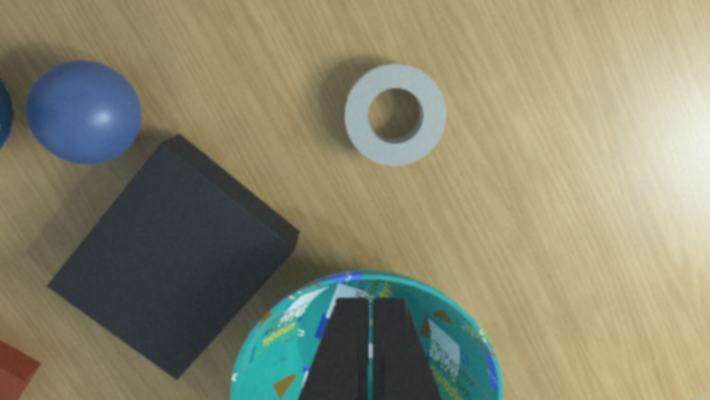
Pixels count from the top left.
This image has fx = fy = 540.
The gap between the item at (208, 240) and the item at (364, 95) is 6.6 centimeters.
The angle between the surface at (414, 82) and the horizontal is 0°.
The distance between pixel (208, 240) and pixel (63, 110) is 10.1 centimeters.
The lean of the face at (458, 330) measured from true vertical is 24°.
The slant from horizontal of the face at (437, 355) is 61°.
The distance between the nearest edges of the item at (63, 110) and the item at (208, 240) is 1.3 centimeters.
